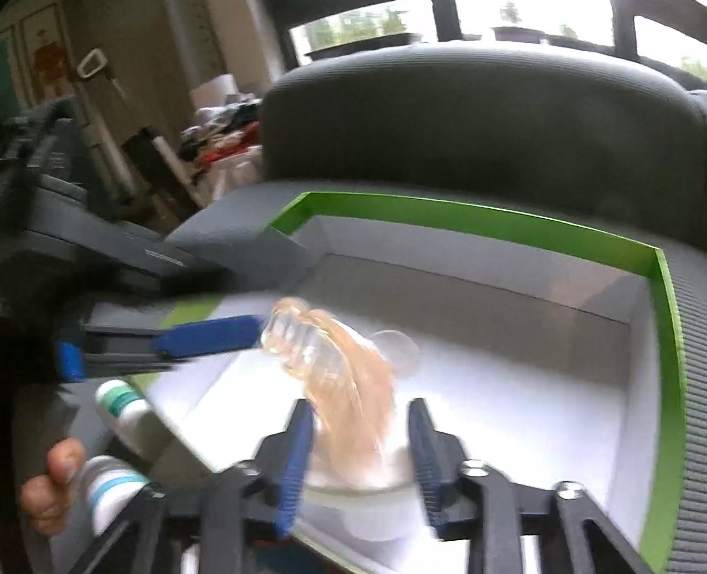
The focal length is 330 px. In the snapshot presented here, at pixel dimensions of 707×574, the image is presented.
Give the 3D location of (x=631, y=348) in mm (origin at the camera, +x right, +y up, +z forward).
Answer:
(181, -34, 152)

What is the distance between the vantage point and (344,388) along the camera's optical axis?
114 millimetres

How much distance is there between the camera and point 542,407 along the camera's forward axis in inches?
6.02

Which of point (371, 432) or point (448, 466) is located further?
point (371, 432)

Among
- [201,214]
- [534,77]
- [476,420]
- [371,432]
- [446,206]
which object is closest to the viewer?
[371,432]

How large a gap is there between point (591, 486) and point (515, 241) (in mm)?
162

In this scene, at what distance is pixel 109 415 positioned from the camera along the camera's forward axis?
0.581 feet

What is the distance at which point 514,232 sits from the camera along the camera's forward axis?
20.0cm

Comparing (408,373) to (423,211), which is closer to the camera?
(408,373)

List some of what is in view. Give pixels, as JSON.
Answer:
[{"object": "green-rimmed box", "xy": [664, 302]}, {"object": "clear peach trinket", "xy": [348, 379]}]

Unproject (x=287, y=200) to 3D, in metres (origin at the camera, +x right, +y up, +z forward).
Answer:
(-0.094, 0.125, 0.450)

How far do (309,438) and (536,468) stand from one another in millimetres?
120

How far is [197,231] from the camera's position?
0.450 m

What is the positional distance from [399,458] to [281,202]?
16.17 inches

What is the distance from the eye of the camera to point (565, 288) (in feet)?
0.652

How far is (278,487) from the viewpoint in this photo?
0.225 ft

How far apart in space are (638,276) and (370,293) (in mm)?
205

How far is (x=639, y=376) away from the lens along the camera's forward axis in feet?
0.411
